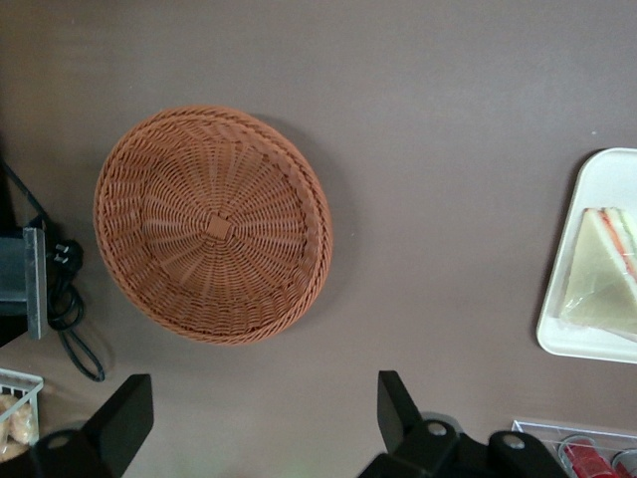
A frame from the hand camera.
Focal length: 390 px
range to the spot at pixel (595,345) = 0.504m
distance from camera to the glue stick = glue stick not found
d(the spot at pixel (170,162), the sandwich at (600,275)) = 0.525m
